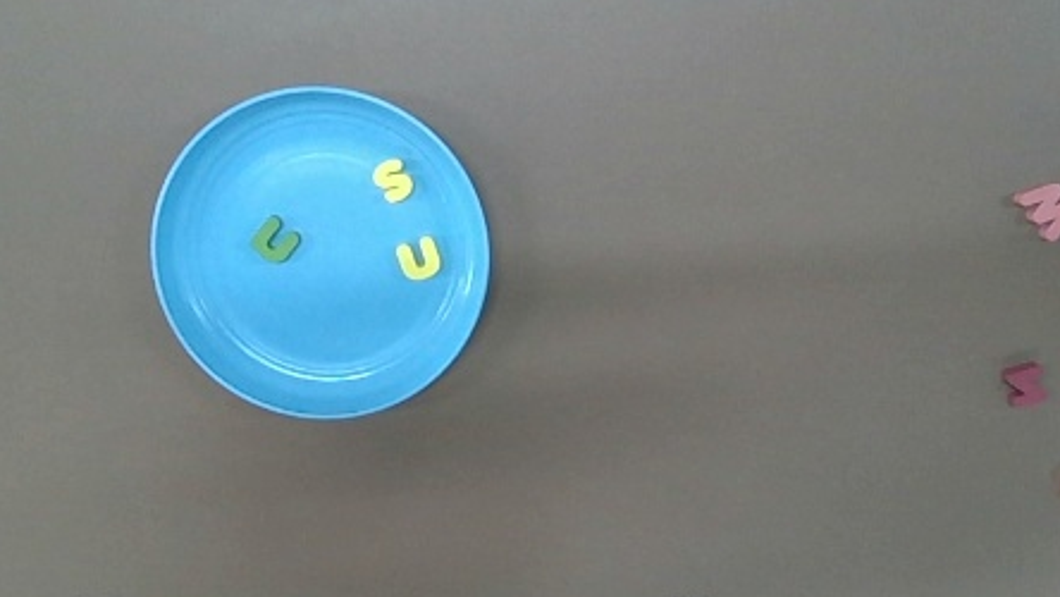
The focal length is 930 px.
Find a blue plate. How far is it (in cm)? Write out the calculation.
Location: (323, 347)
Edge pixels: (151, 253), (490, 253)
Span in the image = 490 - 151 = 339 px
True span ≈ 19.8 cm
Distance = focal length · true span / span in the image = 930 · 19.8 / 339 = 54.3 cm
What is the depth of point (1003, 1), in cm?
52.8
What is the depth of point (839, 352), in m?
0.57
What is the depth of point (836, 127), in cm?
54.4
